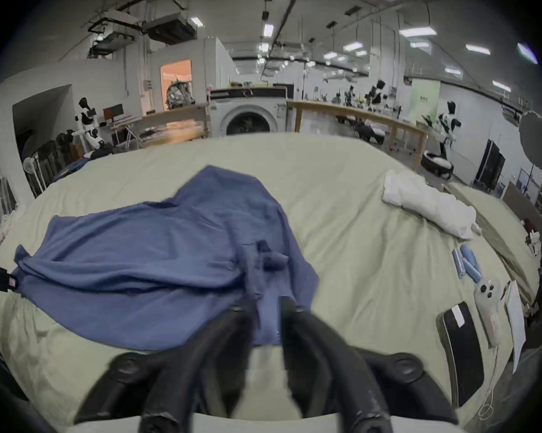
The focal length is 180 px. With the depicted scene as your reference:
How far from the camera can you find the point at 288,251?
225 mm

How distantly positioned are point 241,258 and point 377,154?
30.96 inches

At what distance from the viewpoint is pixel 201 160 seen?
520 millimetres

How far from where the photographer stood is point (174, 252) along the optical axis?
216mm

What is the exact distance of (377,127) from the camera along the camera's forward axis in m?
3.38

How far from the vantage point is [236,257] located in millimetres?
184

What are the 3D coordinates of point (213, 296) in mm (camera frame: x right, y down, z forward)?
(-55, 78, 153)

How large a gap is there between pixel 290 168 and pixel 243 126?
1.03 metres

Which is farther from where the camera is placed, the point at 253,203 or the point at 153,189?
the point at 153,189

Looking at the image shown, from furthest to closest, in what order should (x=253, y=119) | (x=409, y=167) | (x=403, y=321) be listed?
(x=409, y=167) > (x=253, y=119) > (x=403, y=321)

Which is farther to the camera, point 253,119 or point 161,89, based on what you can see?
point 161,89

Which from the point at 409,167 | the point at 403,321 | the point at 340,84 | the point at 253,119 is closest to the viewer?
the point at 403,321

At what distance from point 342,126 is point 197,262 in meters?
6.33

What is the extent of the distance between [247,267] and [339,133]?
199.87 inches

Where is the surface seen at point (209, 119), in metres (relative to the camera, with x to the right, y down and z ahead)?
(-0.484, -0.778, 1.210)

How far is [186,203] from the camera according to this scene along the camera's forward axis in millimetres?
307

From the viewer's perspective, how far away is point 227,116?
1191mm

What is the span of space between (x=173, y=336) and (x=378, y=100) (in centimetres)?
452.5

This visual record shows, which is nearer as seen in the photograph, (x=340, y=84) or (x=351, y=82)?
(x=351, y=82)

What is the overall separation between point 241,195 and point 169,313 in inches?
9.46

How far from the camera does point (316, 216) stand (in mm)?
309

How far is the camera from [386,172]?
1.613 ft

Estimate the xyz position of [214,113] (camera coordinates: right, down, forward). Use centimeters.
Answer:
(-42.6, -78.7, 115.5)
